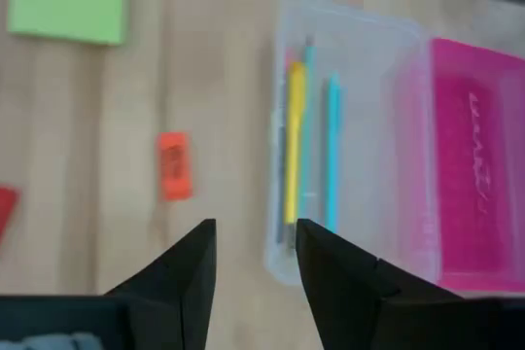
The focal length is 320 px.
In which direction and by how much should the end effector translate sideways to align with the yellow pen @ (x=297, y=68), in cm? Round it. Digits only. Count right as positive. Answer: 5
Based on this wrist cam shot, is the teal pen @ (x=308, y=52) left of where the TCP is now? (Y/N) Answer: N.
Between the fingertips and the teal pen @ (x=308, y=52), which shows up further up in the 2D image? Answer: The teal pen @ (x=308, y=52).
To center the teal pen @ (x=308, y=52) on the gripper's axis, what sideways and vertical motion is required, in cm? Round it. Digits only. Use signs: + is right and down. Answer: 6, -6
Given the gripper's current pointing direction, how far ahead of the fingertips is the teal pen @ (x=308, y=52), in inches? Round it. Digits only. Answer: 8
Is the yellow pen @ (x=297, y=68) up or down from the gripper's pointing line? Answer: up
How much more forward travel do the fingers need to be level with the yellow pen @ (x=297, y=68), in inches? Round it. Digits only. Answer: 7
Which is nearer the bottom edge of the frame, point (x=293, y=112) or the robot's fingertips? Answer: The robot's fingertips.
